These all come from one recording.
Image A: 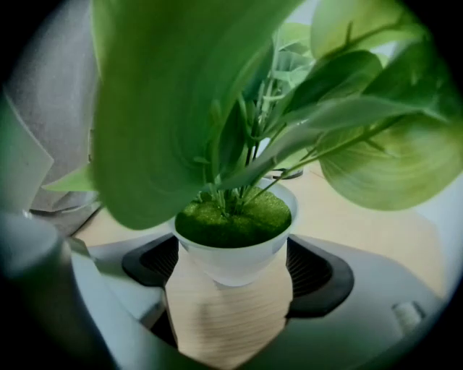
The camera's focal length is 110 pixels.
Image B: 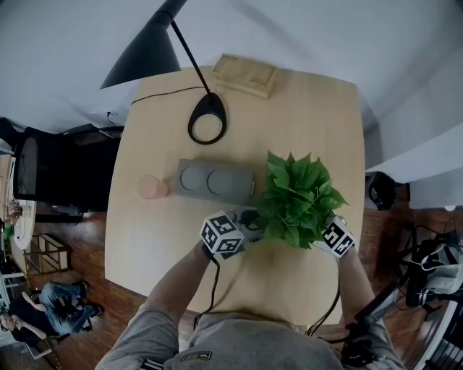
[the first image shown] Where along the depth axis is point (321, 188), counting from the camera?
About 318 millimetres
